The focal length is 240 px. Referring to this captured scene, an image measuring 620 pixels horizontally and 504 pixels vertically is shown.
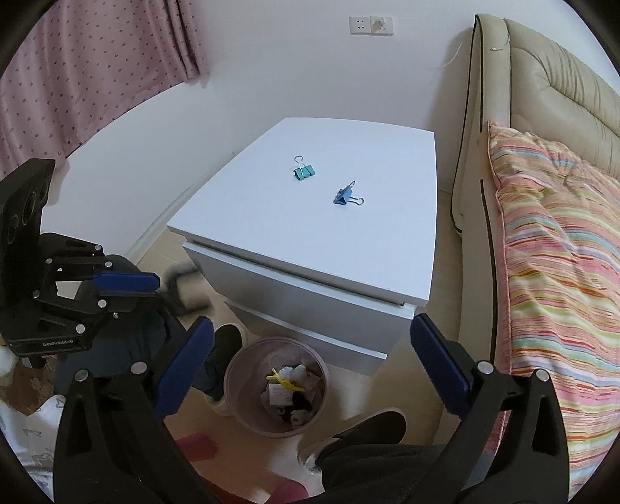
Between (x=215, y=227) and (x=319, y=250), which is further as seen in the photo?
(x=215, y=227)

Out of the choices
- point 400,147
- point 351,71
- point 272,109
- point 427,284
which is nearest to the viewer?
point 427,284

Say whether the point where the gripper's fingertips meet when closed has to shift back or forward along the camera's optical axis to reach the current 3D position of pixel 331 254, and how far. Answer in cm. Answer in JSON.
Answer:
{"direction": "forward", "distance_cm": 10.5}

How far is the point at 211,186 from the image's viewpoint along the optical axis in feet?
1.153

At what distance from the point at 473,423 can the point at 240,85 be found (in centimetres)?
139.2

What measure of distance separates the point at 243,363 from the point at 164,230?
3.125ft

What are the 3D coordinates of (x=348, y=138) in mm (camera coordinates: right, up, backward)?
(70, 206, -398)

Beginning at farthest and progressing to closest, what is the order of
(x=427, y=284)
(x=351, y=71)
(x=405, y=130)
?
1. (x=351, y=71)
2. (x=405, y=130)
3. (x=427, y=284)

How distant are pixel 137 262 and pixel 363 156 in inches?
45.19

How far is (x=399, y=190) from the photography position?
0.941ft

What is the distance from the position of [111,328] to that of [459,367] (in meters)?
0.352

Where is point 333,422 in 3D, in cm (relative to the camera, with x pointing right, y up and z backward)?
(5.9, -43.8, -49.7)

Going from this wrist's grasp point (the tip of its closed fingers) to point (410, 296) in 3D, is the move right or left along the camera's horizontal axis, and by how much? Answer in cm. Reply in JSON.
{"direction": "right", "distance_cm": 8.7}

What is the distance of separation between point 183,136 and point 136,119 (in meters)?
0.311

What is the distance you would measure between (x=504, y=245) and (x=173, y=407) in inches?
19.87

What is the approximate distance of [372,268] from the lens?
0.218m

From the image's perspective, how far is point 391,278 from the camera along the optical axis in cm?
20.8

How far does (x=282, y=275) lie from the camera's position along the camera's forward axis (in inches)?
11.04

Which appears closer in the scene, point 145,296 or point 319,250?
point 145,296

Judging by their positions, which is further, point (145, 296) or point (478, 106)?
point (478, 106)

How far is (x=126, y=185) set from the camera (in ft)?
2.737

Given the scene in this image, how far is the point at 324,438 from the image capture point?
47.1cm

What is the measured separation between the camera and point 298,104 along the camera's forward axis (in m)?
0.993

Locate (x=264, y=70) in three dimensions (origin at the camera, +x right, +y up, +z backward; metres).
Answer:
(-0.221, 0.873, -0.892)

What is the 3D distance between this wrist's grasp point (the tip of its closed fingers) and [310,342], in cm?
34.1

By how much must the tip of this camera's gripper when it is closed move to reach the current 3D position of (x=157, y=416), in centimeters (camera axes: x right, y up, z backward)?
(-4.9, -1.5, 8.0)

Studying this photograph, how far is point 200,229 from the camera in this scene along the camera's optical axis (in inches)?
11.26
